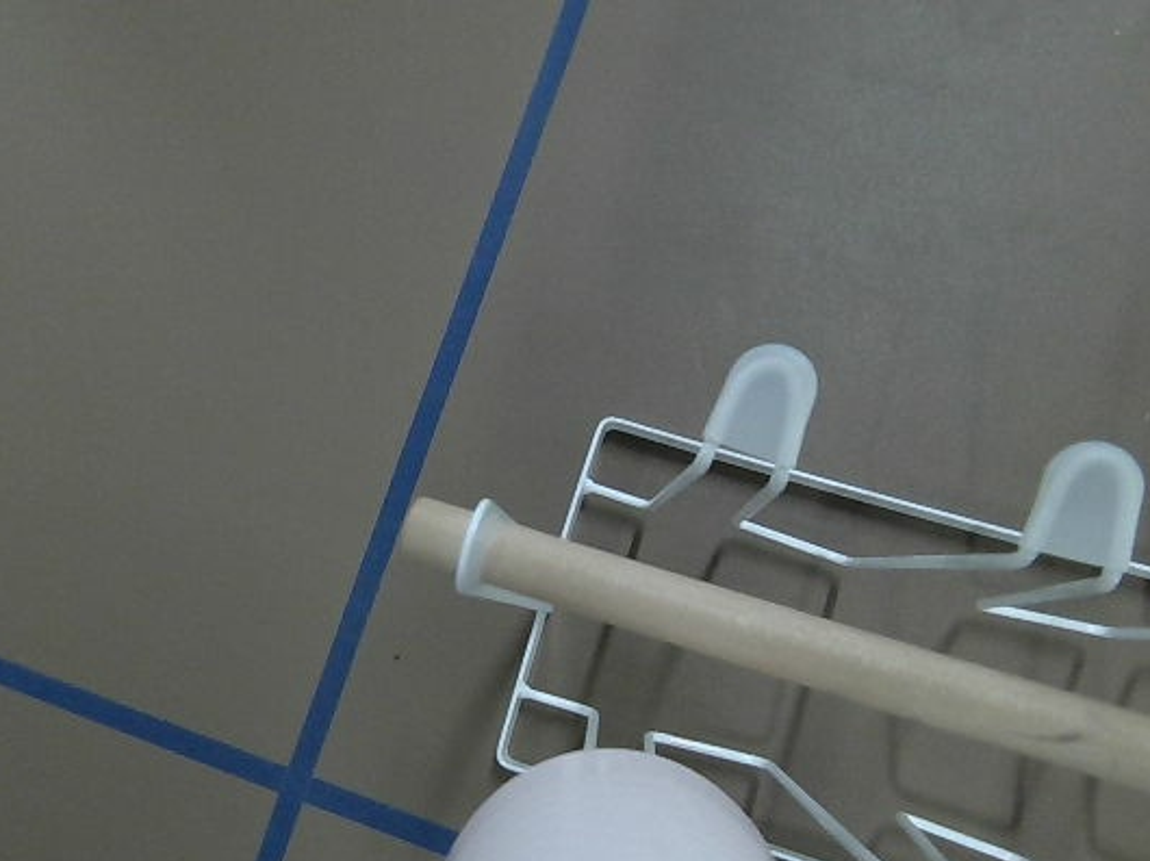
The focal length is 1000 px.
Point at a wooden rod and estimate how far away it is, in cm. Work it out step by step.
Location: (1122, 747)
Opposite edges: (851, 696), (870, 634)
Size in the image = √((870 - 851)² + (696 - 634)²) = 65 px
Actual size ≈ 1.3 cm
Depth = focal length · actual size / size in the image = 1000 · 1.3 / 65 = 20.0 cm
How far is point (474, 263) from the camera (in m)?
0.394
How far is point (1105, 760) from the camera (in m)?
0.183
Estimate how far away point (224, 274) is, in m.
0.407
